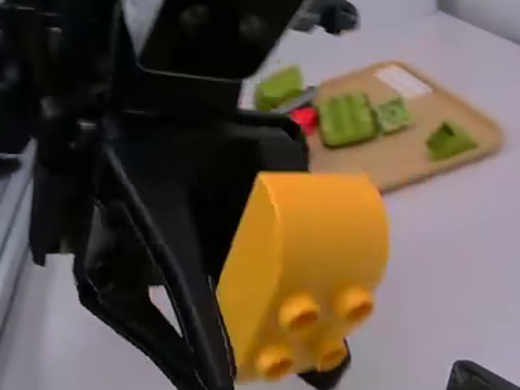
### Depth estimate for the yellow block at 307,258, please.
Looks like 10.3 centimeters.

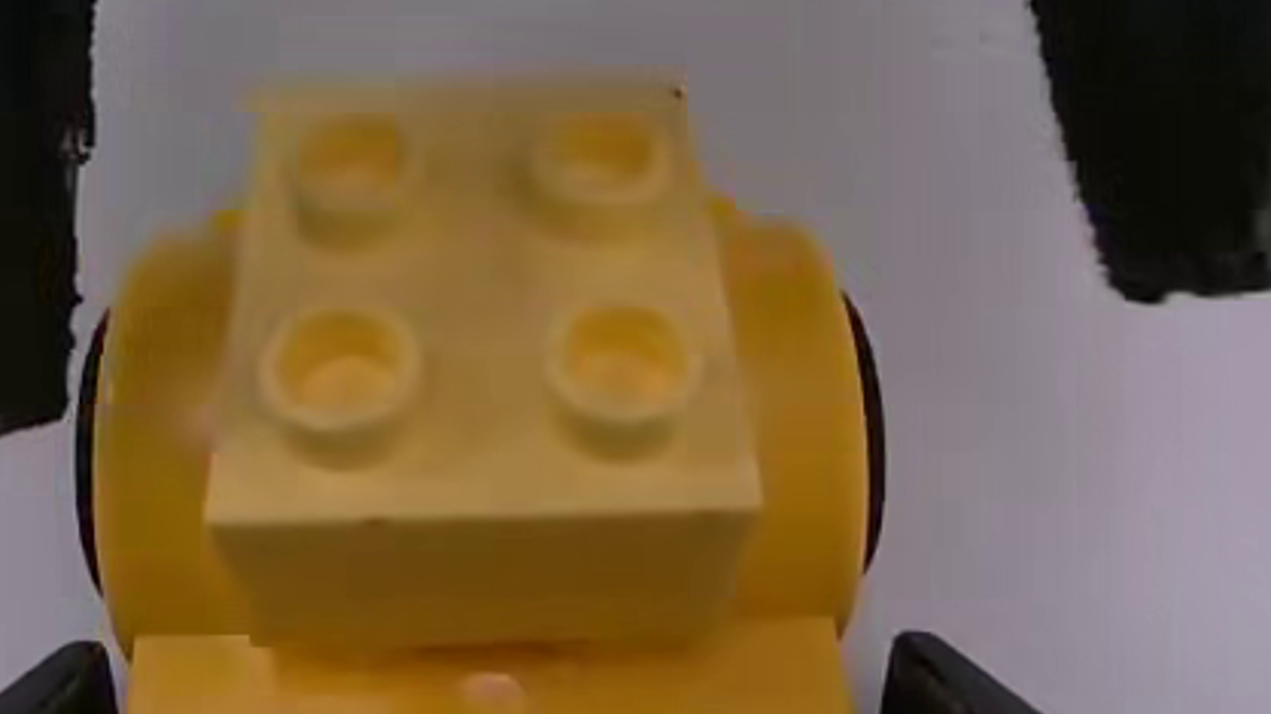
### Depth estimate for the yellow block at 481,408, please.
Looks like 7.1 centimeters.

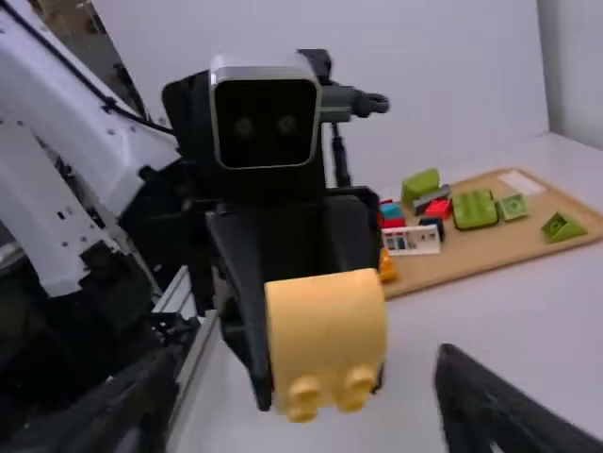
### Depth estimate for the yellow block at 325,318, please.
Looks like 10.6 centimeters.

